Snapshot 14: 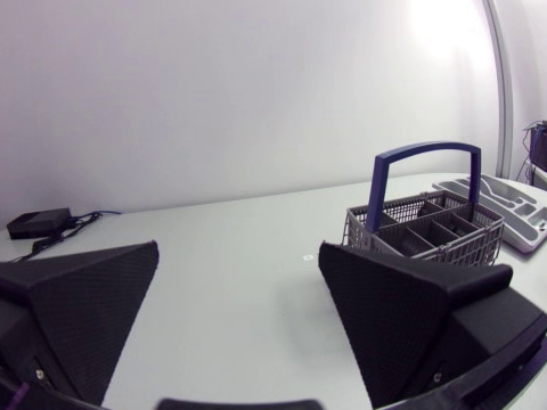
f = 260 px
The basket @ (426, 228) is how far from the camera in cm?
31.0 centimeters.
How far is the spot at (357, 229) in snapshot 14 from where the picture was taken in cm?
30.4 centimeters, roughly.
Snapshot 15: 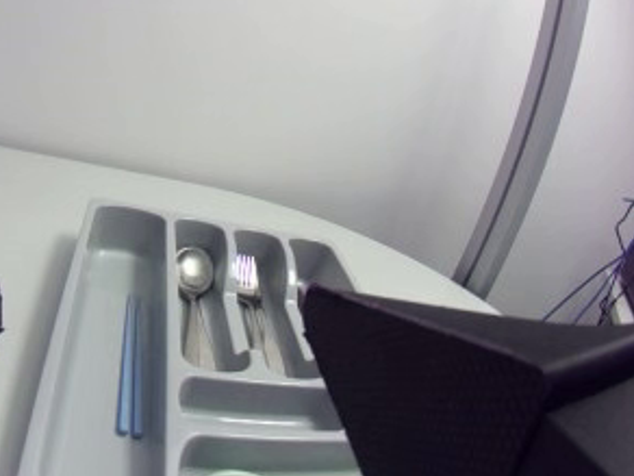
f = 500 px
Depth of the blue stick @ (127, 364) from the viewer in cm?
36.8 centimeters, roughly.
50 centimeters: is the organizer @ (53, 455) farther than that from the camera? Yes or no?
No
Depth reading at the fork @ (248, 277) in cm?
About 54.0 centimeters.
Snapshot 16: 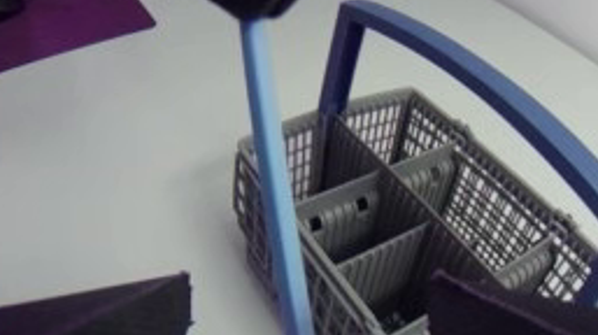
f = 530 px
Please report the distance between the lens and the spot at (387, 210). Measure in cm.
Looks like 34.6 centimeters.
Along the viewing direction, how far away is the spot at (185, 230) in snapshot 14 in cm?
Somewhere near 60.7 centimeters.
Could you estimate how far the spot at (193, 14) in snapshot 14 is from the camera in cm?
Close to 57.8 centimeters.
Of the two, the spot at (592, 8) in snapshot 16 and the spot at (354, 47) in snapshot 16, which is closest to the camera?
It's the spot at (354, 47) in snapshot 16.
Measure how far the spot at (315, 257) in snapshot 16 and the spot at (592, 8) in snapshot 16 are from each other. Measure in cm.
65.4 centimeters
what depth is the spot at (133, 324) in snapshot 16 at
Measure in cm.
Estimated at 8.2 centimeters.
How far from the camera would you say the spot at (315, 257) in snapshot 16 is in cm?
The spot at (315, 257) in snapshot 16 sits about 28.4 centimeters away.
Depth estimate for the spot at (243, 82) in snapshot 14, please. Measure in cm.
It's about 68.7 centimeters away.
